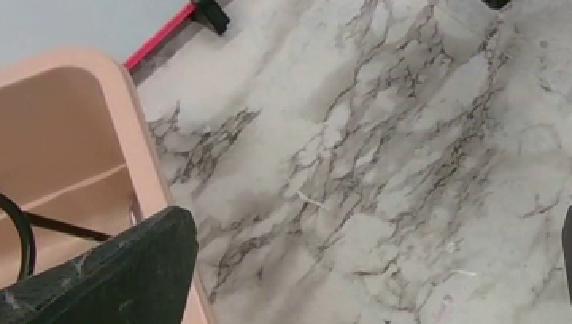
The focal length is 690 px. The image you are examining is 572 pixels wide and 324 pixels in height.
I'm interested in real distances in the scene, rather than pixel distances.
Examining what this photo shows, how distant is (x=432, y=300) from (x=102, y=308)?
1.098 feet

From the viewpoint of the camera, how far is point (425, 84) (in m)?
0.473

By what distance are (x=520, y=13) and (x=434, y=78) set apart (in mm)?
84

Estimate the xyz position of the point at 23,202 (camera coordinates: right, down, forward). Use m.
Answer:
(-0.150, 0.023, 0.438)

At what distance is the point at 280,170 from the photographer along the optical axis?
468 millimetres

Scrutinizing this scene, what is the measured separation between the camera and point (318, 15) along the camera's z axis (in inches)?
20.07

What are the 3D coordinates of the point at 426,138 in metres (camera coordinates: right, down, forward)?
(0.095, -0.016, 0.458)

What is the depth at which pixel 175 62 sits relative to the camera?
0.514m

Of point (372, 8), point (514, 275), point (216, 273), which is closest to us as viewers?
point (514, 275)

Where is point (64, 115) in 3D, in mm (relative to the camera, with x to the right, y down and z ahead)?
(-112, -25, 382)

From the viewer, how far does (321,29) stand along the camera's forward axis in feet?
1.655

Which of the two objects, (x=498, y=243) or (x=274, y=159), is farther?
(x=274, y=159)

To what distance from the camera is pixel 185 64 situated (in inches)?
20.17

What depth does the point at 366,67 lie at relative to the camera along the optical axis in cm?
48.6

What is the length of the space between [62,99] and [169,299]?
0.255 metres

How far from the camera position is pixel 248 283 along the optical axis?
1.452 ft

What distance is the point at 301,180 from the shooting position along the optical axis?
463mm

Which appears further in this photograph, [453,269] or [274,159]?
[274,159]

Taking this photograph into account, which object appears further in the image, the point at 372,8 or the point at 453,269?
the point at 372,8

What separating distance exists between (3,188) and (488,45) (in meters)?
0.320

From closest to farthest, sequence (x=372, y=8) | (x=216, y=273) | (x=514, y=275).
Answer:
(x=514, y=275) < (x=216, y=273) < (x=372, y=8)

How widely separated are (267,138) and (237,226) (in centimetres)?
6.3

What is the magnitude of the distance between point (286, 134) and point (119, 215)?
11.7 cm
